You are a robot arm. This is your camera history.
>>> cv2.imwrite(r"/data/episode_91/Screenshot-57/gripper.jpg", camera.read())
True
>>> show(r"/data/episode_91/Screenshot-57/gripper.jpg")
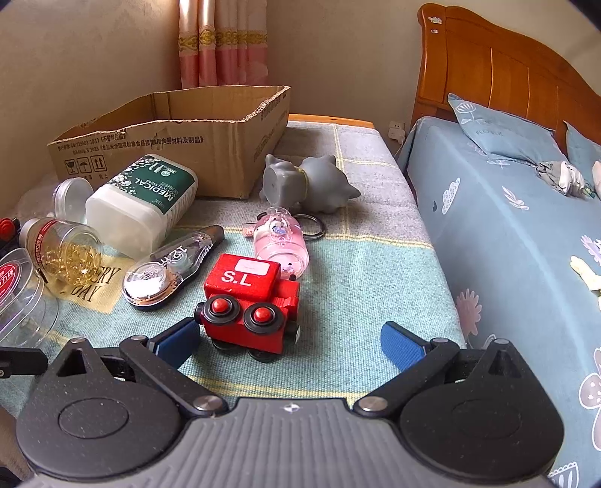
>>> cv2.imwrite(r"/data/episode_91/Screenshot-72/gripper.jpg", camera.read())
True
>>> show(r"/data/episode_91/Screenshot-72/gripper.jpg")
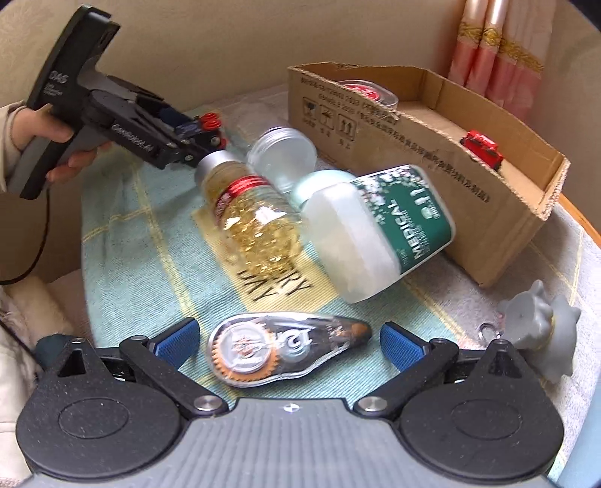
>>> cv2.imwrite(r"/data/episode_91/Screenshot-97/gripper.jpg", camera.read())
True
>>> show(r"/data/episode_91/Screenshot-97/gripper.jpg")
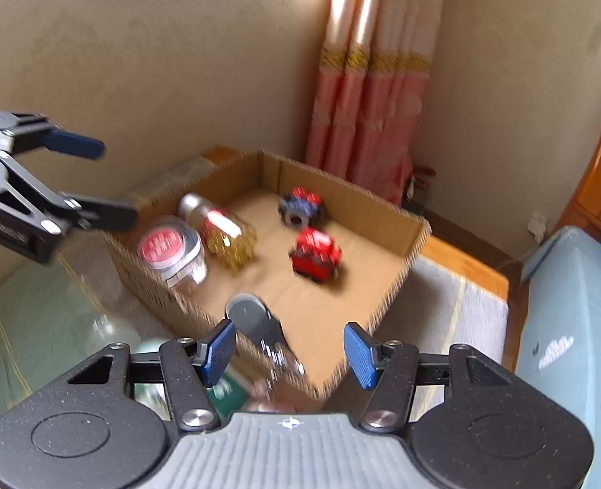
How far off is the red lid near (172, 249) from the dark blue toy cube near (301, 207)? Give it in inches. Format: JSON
{"answer_in": 6.5}
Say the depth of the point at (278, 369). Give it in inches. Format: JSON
{"answer_in": 7.5}
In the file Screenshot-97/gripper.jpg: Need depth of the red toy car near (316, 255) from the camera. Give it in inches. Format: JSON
{"answer_in": 12.8}
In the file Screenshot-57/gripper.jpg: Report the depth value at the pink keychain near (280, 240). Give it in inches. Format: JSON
{"answer_in": 6.8}
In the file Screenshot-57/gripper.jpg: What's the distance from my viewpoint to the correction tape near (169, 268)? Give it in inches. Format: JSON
{"answer_in": 6.8}
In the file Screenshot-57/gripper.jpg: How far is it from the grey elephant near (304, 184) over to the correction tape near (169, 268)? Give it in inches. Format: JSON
{"answer_in": 4.6}
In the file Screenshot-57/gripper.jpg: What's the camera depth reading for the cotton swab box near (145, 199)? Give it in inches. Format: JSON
{"answer_in": 7.1}
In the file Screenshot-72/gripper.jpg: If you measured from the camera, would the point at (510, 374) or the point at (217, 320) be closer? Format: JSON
{"answer": "point at (510, 374)"}
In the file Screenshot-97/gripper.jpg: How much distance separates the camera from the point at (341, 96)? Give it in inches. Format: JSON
{"answer_in": 26.2}
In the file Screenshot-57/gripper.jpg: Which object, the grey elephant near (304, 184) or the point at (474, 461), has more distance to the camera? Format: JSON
{"answer": "grey elephant near (304, 184)"}
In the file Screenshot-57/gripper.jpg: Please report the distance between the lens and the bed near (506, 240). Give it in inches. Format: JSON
{"answer_in": 18.5}
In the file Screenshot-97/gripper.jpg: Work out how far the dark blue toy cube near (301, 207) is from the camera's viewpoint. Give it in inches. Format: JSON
{"answer_in": 15.1}
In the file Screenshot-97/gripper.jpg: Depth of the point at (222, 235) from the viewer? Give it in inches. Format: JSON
{"answer_in": 12.1}
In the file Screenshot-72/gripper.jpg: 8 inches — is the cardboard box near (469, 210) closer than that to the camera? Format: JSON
{"answer": true}
